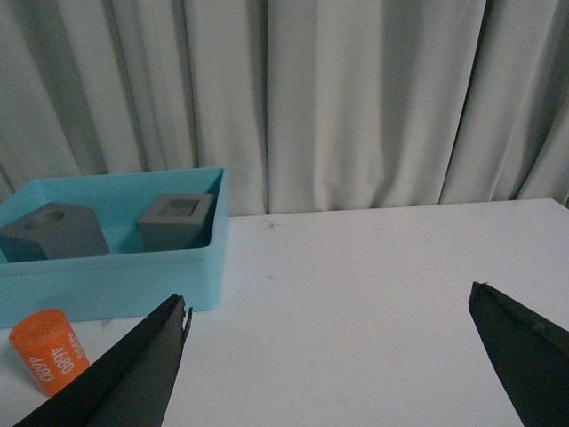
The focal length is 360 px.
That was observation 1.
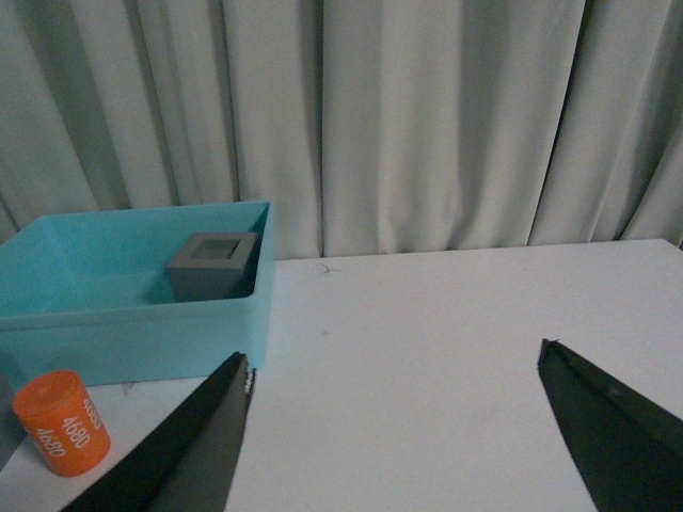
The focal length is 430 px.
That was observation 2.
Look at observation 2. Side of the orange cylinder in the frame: left.
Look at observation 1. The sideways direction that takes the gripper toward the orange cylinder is left.
